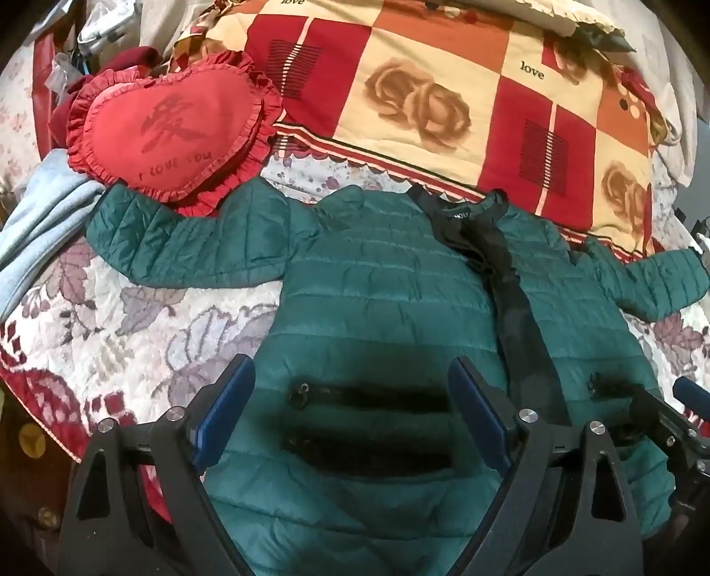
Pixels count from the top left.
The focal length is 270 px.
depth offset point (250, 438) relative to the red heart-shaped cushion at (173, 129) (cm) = -17.7
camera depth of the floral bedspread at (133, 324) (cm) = 26.6
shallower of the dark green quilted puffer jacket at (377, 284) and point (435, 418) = point (435, 418)
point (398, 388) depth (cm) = 18.4
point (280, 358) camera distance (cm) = 20.0
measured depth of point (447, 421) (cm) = 16.4
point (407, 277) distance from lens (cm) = 27.0
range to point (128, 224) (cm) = 30.9
